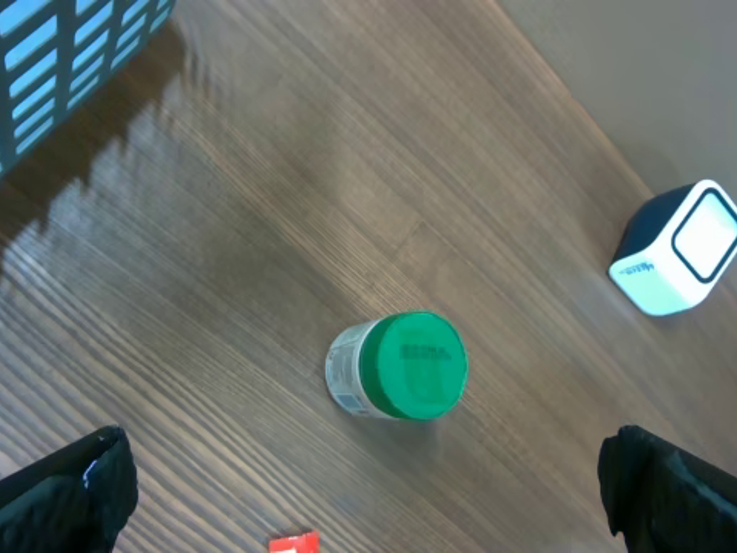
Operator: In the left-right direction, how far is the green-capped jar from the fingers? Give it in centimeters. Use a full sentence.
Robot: For the fingers to line up with the green-capped jar, the hand should shift 1.3 centimeters to the right.
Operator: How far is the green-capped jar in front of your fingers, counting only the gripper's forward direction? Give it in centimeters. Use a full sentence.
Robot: The remaining forward travel before the fingers are even with the green-capped jar is 17.3 centimeters.
